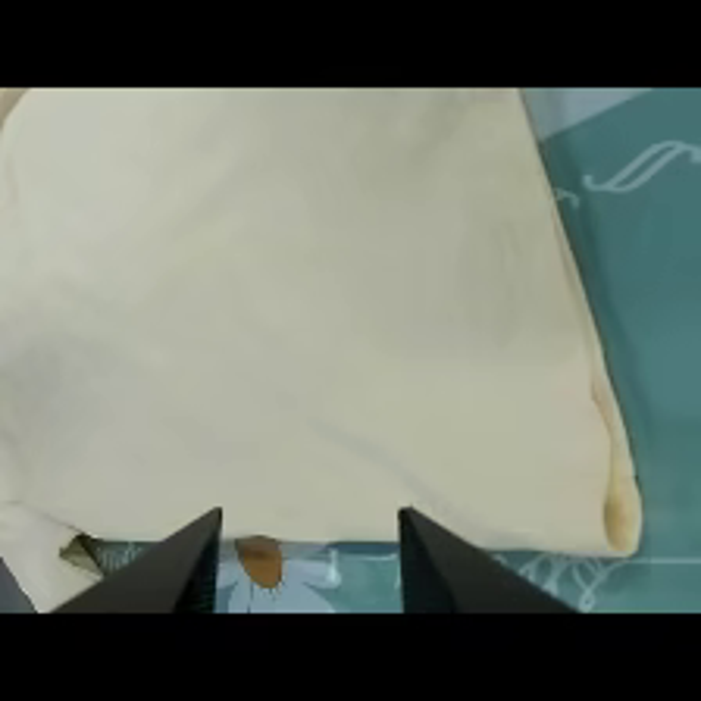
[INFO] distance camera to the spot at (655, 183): 20.1 centimeters
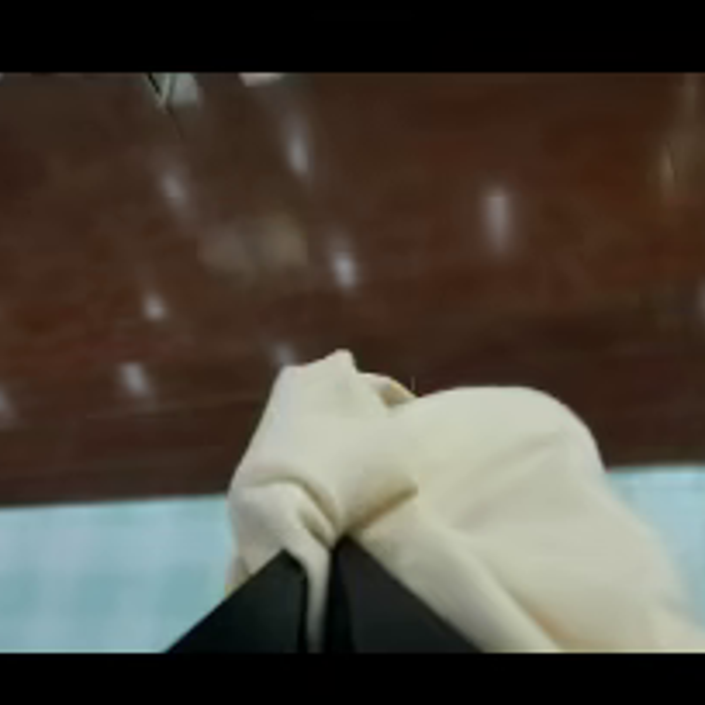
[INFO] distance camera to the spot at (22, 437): 72.7 centimeters
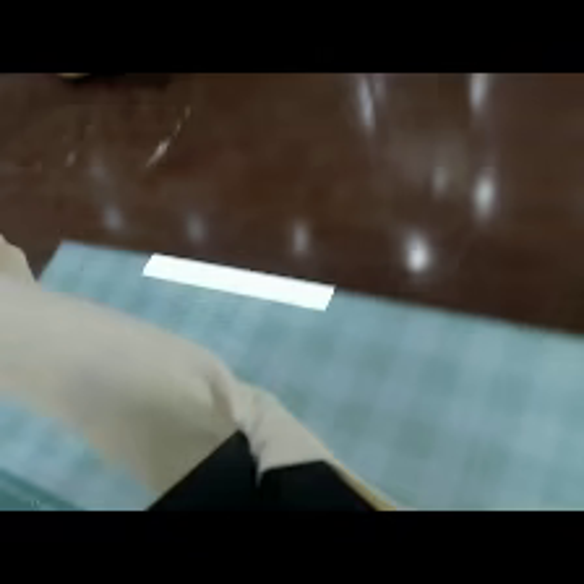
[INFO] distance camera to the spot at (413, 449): 65.8 centimeters
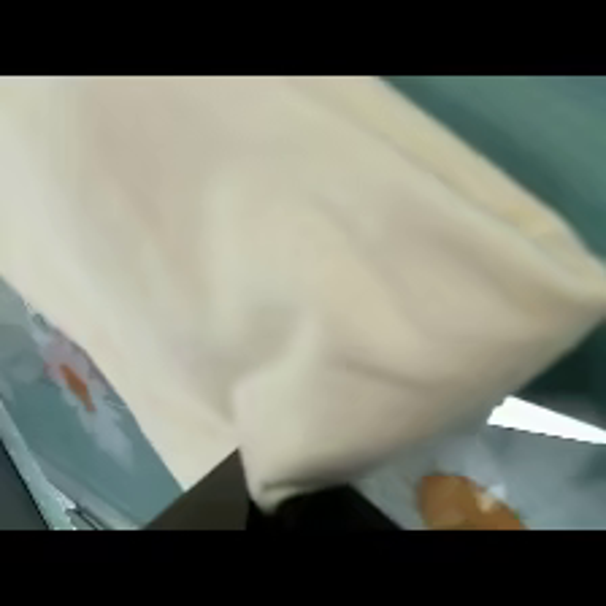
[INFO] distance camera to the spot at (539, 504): 14.6 centimeters
